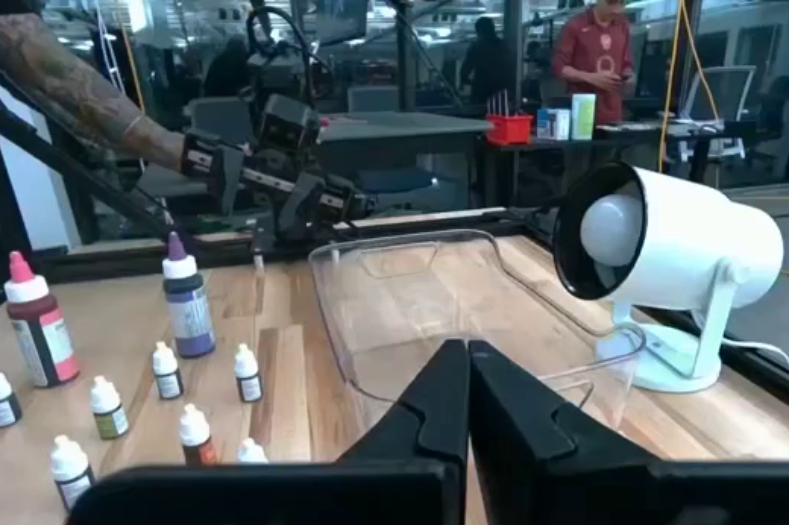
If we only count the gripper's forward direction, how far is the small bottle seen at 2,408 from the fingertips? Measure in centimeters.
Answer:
about 21.9 cm
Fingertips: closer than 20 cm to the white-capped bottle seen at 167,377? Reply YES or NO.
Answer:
NO
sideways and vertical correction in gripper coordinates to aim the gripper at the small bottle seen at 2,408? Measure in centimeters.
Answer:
33.6 cm to the left, 17.3 cm down
